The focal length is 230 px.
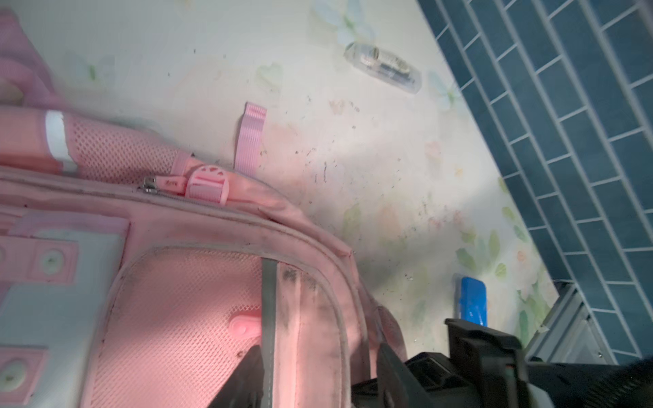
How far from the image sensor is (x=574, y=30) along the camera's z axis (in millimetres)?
376

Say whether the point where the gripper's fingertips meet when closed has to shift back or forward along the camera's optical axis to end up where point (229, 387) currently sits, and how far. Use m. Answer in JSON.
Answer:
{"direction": "back", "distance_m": 0.023}

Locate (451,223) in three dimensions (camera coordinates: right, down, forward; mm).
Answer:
(234, 1, 398)

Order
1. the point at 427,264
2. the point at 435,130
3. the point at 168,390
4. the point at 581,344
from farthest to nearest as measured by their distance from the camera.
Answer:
the point at 581,344 > the point at 435,130 > the point at 427,264 > the point at 168,390

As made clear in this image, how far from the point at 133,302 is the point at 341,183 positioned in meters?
0.258

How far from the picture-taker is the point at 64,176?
0.177 metres

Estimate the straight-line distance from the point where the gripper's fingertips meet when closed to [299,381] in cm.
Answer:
7.3

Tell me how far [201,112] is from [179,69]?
0.056 metres

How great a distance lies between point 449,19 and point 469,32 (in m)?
0.058

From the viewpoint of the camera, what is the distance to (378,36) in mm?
419

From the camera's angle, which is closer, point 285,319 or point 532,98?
point 285,319

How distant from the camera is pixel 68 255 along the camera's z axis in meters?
0.145

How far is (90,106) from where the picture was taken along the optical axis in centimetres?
23.5

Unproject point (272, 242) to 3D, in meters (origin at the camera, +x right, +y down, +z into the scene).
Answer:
(-0.038, 0.016, 0.190)

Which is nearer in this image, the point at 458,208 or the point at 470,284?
the point at 470,284

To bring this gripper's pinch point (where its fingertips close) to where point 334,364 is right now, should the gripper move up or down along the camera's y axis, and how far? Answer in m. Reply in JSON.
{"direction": "down", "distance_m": 0.030}

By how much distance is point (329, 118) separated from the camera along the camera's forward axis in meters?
0.342

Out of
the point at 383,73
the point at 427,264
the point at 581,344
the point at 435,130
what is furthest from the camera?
the point at 581,344

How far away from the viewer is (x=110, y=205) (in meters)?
0.163

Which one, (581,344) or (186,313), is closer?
(186,313)

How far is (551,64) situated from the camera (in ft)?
1.344

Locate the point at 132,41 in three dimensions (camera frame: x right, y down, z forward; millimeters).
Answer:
(-211, -195, 262)

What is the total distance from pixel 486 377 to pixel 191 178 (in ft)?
0.807

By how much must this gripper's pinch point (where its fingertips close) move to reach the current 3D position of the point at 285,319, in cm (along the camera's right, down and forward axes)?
(-2.0, 0.7, 5.4)

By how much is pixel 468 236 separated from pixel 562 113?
0.278 m

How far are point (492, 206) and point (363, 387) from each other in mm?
445

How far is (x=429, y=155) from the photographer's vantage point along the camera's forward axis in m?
0.410
